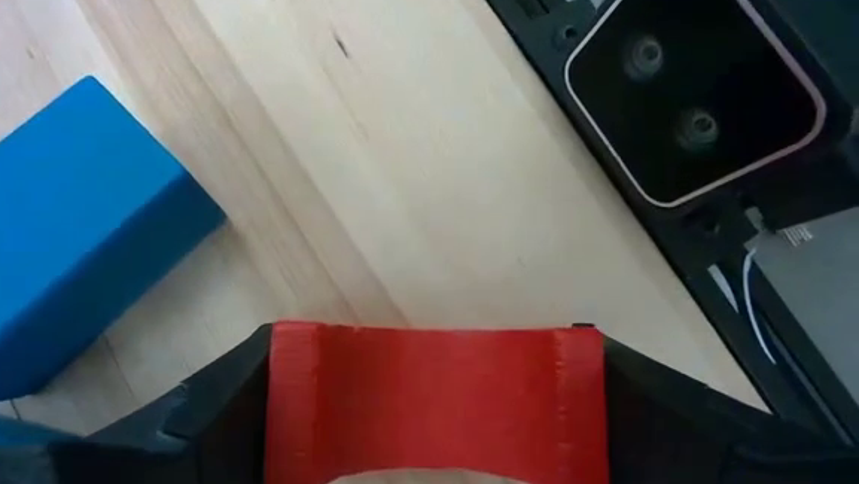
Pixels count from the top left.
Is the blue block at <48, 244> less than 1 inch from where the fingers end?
No.

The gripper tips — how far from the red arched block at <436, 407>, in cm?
Looks like 2.2 centimetres.

